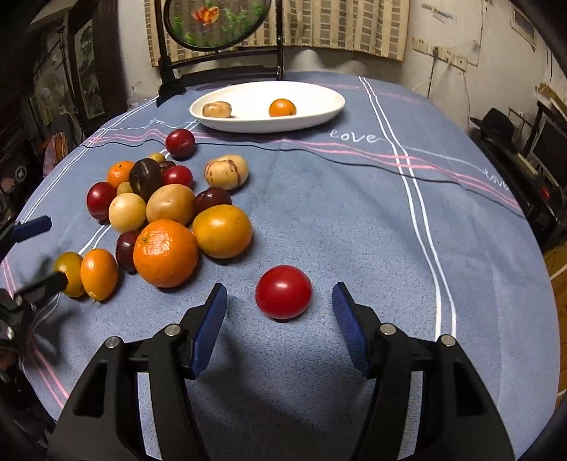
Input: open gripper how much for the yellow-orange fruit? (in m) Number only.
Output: 0.038
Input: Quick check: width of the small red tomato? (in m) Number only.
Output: 0.031
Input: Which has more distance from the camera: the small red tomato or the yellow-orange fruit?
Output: yellow-orange fruit
